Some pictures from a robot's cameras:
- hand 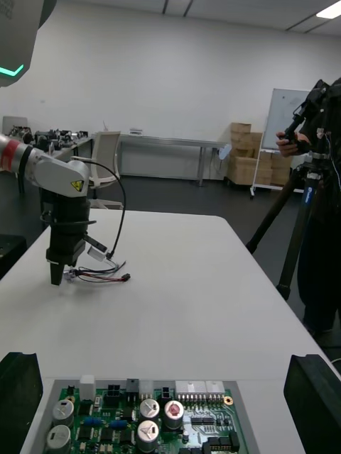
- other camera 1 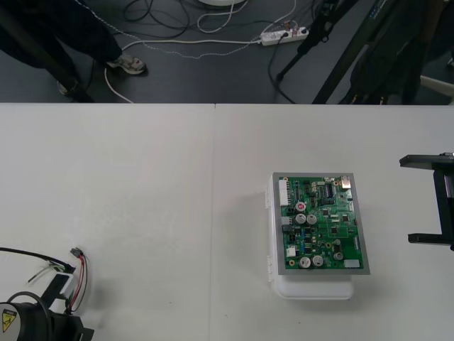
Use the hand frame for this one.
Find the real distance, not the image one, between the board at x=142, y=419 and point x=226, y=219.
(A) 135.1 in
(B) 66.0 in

(A) 135.1 in

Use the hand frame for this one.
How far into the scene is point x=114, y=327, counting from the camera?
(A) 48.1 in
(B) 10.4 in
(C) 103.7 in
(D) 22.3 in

(D) 22.3 in

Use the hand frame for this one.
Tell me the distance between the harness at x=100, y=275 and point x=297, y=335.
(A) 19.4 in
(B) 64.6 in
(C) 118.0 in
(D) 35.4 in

(A) 19.4 in

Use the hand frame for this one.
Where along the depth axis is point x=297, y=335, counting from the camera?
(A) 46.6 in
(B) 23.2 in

(B) 23.2 in

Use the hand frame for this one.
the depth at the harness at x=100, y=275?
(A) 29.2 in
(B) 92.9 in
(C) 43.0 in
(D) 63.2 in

(A) 29.2 in

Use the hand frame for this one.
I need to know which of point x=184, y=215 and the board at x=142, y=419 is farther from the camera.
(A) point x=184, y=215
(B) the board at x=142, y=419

(A) point x=184, y=215

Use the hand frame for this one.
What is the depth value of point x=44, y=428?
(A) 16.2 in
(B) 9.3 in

(B) 9.3 in

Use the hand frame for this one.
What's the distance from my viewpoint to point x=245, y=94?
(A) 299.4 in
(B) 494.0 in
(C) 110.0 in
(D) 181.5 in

(D) 181.5 in

